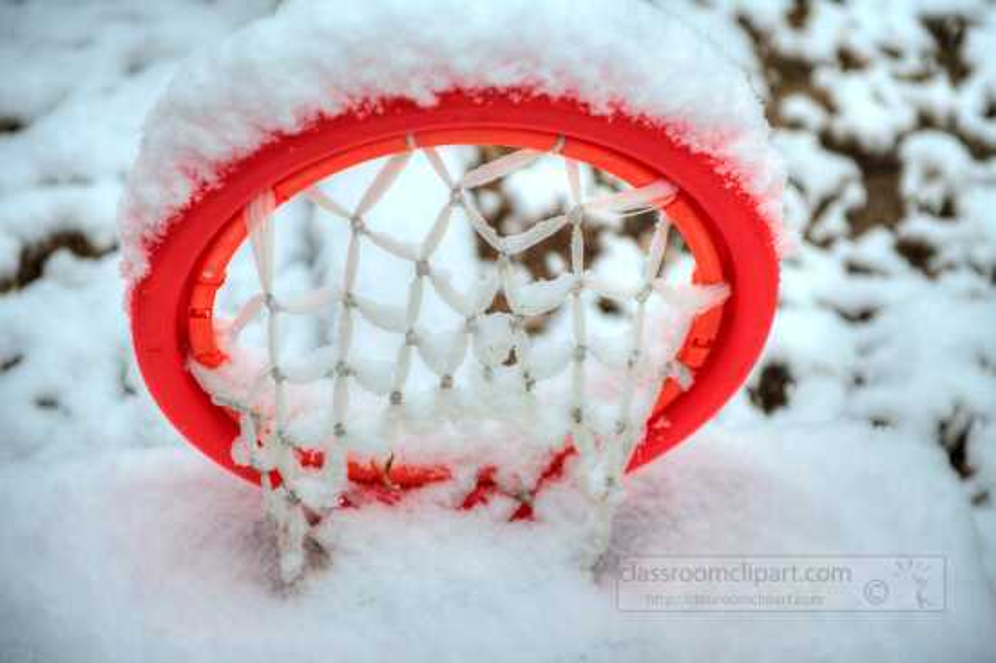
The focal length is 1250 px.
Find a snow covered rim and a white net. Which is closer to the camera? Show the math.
Snow covered rim: at (462, 113), depth ≈ 69.1 cm
White net: at (453, 345), depth ≈ 78.7 cm
Depths: 69.1 < 78.7
Closer to the camera: snow covered rim
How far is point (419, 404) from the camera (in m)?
0.811
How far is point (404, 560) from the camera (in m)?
0.897
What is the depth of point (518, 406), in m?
0.820
